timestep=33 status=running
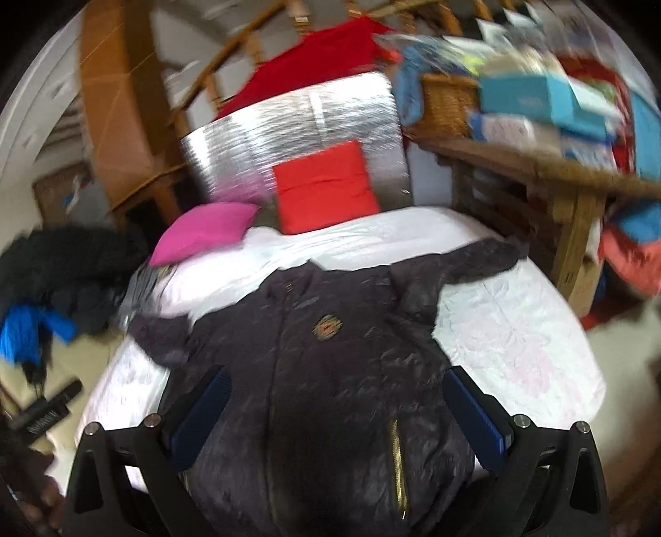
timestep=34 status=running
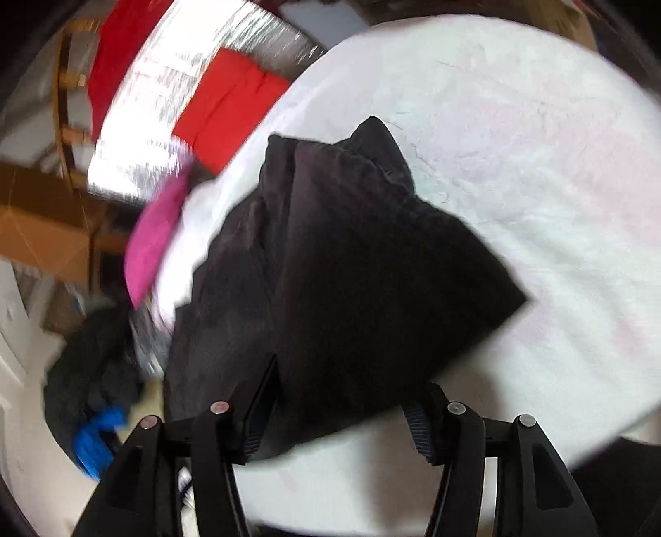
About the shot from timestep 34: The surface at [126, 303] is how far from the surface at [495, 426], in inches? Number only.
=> 42.5
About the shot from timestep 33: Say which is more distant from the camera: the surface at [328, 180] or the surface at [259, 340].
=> surface at [328, 180]
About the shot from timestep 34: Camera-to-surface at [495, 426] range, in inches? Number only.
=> 2.5
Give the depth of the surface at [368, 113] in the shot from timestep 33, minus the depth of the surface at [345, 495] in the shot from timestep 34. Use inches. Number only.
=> 30.0
